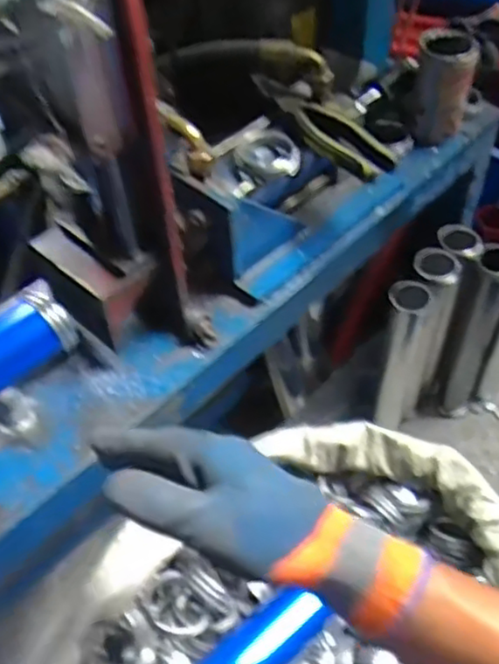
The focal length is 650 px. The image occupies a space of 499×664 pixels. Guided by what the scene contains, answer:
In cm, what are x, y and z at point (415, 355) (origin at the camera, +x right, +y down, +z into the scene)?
(23.9, 3.3, 93.1)

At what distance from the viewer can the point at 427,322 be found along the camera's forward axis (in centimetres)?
88.2

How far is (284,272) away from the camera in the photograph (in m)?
0.659

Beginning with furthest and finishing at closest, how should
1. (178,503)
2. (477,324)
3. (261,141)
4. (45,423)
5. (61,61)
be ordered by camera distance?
(477,324) > (261,141) > (45,423) > (61,61) > (178,503)

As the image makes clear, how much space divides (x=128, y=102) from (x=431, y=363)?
2.280 feet

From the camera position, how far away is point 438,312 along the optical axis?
34.94 inches

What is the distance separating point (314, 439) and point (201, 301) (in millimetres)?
175

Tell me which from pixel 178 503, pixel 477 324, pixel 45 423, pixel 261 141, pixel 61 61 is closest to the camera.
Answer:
pixel 178 503

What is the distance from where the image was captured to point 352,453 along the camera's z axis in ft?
2.037

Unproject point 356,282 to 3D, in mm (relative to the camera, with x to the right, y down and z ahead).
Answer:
(173, -79, 1044)

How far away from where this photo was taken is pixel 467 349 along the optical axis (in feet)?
3.239

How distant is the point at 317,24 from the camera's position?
30.97 inches

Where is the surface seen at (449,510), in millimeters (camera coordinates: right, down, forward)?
(190, 170, 608)

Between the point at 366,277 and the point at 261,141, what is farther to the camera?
the point at 366,277

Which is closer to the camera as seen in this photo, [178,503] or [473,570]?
[178,503]

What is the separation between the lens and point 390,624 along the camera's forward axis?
1.084 ft

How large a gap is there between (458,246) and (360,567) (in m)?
0.643

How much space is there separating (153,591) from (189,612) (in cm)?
3.8

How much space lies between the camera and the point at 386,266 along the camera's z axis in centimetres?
103.1

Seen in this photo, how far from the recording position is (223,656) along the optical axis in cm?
56.2

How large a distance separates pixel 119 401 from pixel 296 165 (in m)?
0.277

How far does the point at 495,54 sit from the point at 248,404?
627 millimetres

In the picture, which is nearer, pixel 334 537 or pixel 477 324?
pixel 334 537
